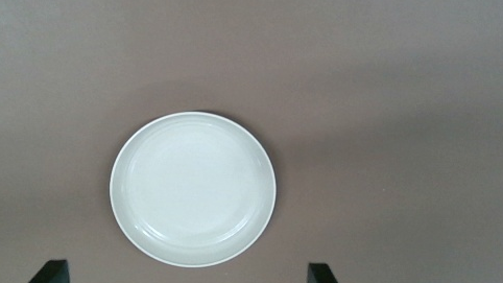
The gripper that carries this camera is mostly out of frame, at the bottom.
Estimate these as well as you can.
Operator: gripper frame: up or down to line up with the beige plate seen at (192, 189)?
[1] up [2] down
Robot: [2]
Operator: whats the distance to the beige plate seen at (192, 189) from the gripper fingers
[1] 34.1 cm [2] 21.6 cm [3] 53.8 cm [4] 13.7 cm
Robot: [1]
